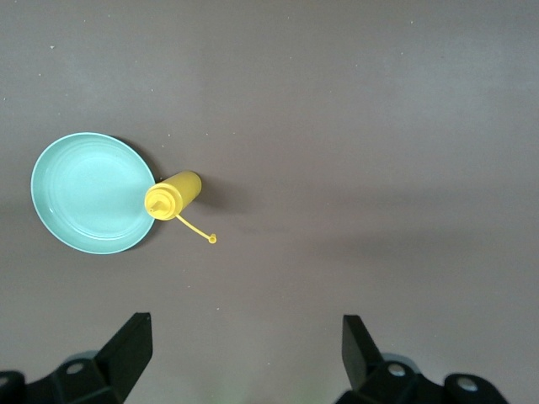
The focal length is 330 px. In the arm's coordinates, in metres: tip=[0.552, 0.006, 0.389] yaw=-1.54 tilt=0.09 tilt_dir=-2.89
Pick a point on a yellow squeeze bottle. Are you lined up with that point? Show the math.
Yellow squeeze bottle: pixel (167, 198)
Where the gripper would land: (258, 192)
Gap right in the image ≈ -0.107 m
Gap up in the image ≈ 0.019 m
Image right, in the arm's axes = (cos(yaw), sin(yaw)) = (cos(-1.54), sin(-1.54)) = (0.031, -1.000)
Image up, in the arm's axes = (-sin(yaw), cos(yaw)) = (1.000, 0.031)
Move = gap right × image right + gap up × image up = -0.107 × (0.031, -1.000) + 0.019 × (1.000, 0.031) = (0.016, 0.108) m
New position = tip + move = (0.552, 0.006) + (0.016, 0.108) = (0.568, 0.114) m
Distance to move = √(0.016² + 0.108²) = 0.109 m
Lined up (within 0.02 m)? 0.109 ≥ 0.02, so no
